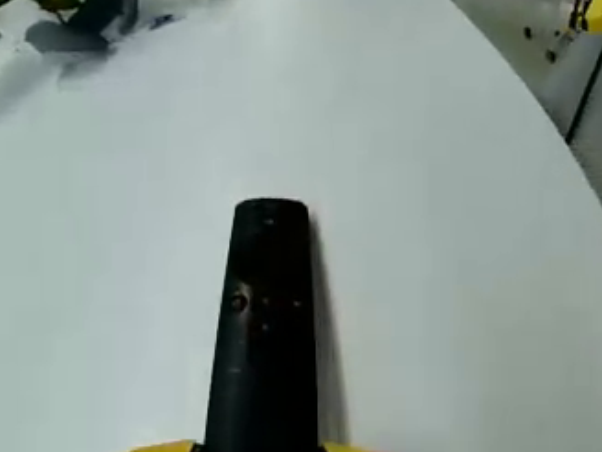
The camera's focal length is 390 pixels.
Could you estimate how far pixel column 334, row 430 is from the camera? I'd say 13.7 centimetres.
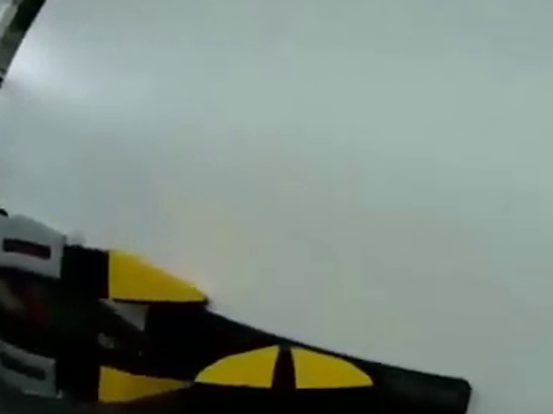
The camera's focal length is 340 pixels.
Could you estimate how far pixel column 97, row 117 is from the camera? I'd say 25.6 centimetres.
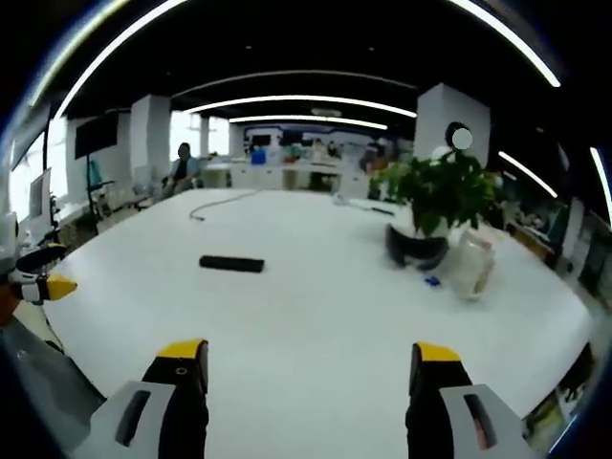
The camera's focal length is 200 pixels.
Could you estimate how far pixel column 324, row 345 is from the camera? I'd say 25.9 centimetres.
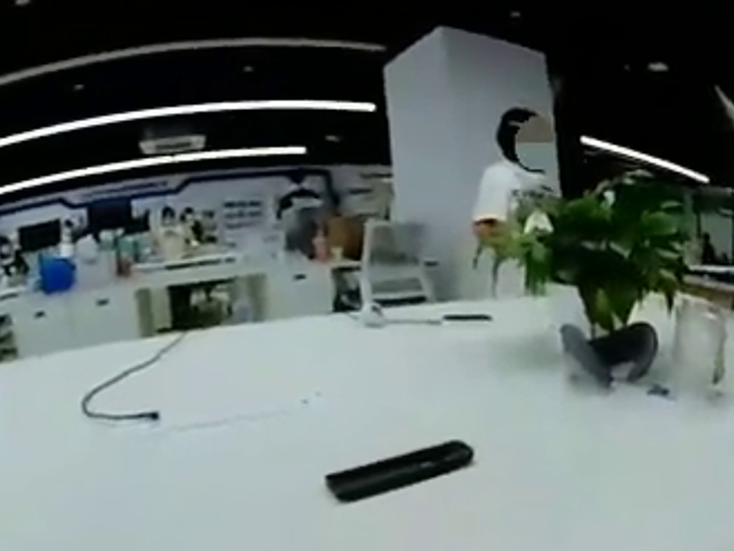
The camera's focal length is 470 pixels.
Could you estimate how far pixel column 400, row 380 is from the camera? I'd say 69.1 centimetres.
